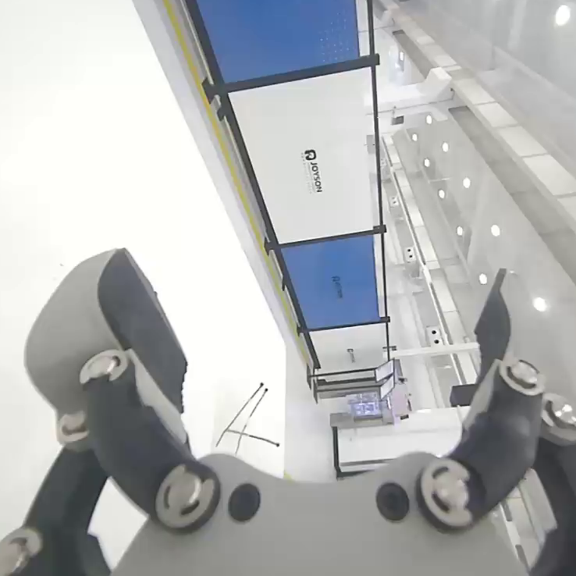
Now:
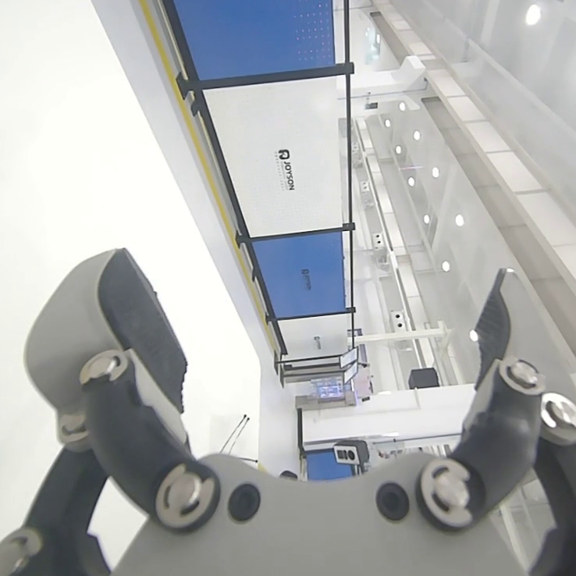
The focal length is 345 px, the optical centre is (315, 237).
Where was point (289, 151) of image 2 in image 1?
[315, 151]
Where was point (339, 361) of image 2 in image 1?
[374, 375]
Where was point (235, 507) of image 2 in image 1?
on the gripper
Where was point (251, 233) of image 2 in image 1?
[280, 240]
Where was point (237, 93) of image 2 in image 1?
[262, 94]
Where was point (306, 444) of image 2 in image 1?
[343, 465]
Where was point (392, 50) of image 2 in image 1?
[416, 65]
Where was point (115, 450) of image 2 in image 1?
on the gripper
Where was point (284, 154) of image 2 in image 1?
[310, 154]
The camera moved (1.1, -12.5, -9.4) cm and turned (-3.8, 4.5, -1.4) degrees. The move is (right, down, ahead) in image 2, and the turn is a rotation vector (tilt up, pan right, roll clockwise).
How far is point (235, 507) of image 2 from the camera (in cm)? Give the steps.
Same point in image 1: it moves with the camera, so can't triangulate
Estimated depth ≈ 6.0 cm
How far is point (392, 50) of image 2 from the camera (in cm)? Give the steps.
Same point in image 1: (416, 65)
Lens distortion: small
Corrected for the turn = (416, 65) rotated by (3.8, -4.5, 1.4) degrees = (395, 42)
Parallax in y = 42 - 50 = -8 px, too small to triangulate
Estimated depth ≈ 673.6 cm
